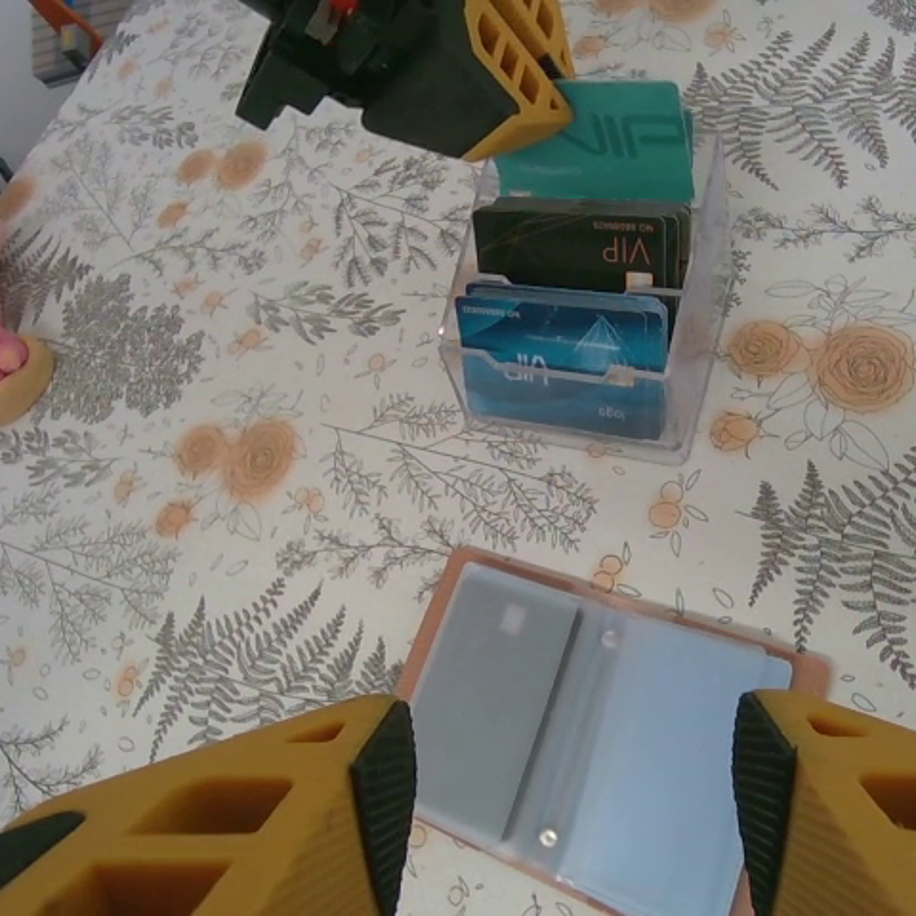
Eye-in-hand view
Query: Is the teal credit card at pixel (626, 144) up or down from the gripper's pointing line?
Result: up
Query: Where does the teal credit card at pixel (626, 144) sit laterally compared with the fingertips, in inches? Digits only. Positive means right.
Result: 0.8
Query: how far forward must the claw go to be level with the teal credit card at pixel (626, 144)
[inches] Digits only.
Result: 9.7
